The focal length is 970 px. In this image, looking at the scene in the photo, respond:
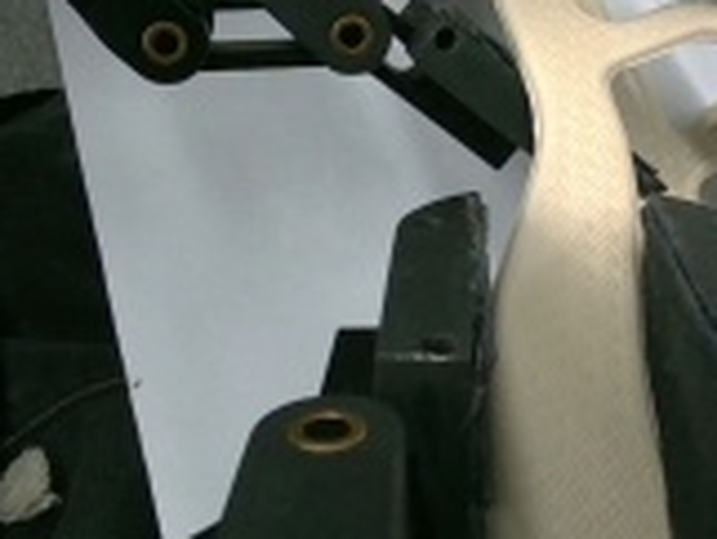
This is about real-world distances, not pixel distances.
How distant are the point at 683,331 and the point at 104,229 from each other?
0.138 m

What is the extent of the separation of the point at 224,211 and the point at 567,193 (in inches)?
4.01

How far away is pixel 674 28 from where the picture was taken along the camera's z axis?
12.0cm

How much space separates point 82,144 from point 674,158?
0.118 m

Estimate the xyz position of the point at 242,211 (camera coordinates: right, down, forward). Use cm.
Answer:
(-2.1, -1.1, 18.4)

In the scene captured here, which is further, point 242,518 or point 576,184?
point 576,184

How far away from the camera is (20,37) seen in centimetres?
111.3

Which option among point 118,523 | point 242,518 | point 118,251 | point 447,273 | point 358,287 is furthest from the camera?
point 118,523

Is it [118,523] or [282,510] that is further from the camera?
[118,523]

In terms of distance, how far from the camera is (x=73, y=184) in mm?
308

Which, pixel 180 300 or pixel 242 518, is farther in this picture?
pixel 180 300

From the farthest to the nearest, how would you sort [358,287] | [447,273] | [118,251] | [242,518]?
1. [118,251]
2. [358,287]
3. [447,273]
4. [242,518]

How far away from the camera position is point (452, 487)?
74mm

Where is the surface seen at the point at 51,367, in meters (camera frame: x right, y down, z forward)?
(-0.080, 0.026, 0.270)

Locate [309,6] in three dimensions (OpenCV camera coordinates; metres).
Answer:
(-0.006, -0.033, 0.121)

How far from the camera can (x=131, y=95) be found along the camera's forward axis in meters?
0.205

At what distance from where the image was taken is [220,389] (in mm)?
172

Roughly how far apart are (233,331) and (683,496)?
10.9 centimetres

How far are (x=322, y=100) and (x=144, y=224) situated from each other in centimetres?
4.1

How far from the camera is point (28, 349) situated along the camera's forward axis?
27.5cm

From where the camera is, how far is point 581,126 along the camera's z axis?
0.332 ft

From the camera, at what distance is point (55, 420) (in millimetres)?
260
